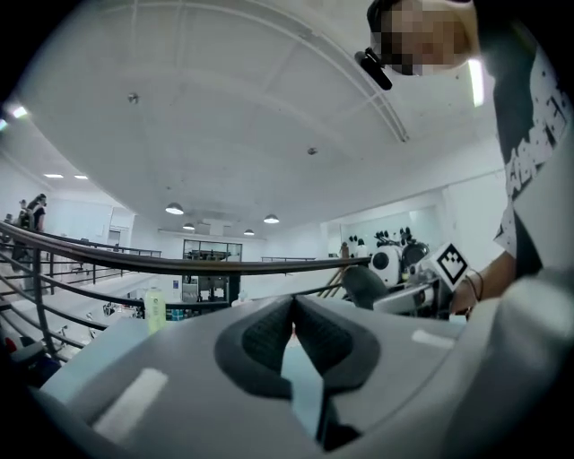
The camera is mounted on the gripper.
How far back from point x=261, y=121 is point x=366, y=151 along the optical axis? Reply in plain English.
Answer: 0.71 metres.
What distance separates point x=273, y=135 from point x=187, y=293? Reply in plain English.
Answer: approx 8.47 metres
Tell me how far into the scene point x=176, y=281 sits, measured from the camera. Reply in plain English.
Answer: 5.61 metres, roughly.
